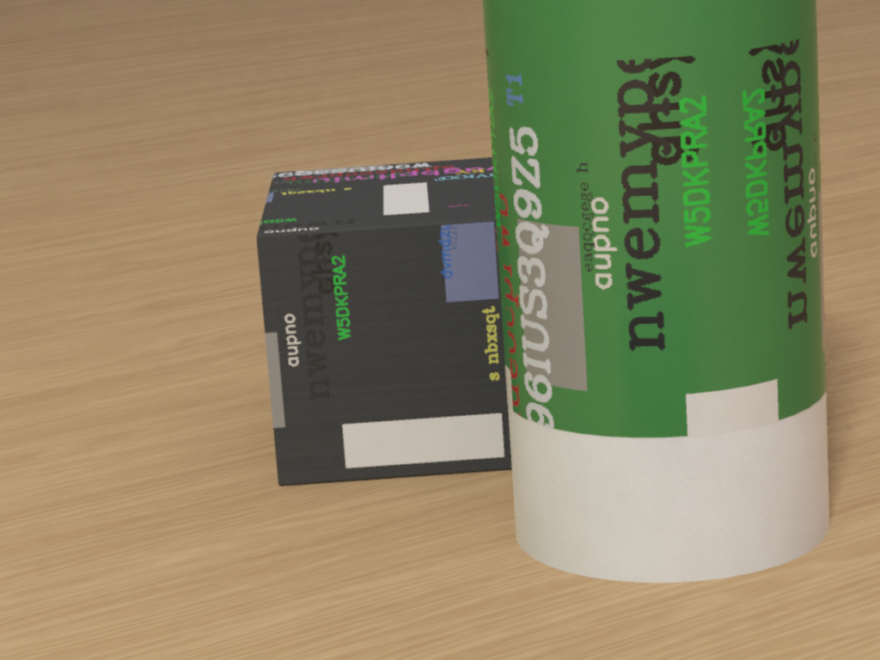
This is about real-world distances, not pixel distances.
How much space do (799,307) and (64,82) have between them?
1132 millimetres

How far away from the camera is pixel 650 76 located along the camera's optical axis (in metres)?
0.563

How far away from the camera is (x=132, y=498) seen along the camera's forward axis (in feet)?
2.281

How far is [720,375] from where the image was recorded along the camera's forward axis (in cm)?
58.3

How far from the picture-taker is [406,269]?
0.680 metres

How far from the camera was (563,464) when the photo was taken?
0.601 metres

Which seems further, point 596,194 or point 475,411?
point 475,411

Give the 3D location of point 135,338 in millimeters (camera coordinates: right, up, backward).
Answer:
(-120, -3, -892)

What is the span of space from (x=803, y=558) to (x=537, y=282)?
0.341 ft

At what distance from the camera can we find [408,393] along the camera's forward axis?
2.264 ft

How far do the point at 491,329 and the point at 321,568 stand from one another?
0.102m

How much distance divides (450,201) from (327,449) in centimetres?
8.7

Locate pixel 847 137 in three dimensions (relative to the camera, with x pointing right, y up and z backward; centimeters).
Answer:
(21.9, 10.4, -121.6)

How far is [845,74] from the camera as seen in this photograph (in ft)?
4.700

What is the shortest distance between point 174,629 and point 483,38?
1188 mm

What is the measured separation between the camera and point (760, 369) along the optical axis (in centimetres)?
58.7

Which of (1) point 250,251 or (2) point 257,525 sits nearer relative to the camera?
(2) point 257,525

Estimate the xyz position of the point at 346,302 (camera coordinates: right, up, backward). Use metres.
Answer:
(-0.028, 0.008, -0.683)

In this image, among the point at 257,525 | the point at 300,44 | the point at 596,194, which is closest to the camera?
the point at 596,194

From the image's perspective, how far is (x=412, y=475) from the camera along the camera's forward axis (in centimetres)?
69.7

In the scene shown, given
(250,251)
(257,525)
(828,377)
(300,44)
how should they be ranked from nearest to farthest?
(257,525)
(828,377)
(250,251)
(300,44)

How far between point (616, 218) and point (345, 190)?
0.180 m

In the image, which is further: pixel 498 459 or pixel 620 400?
pixel 498 459
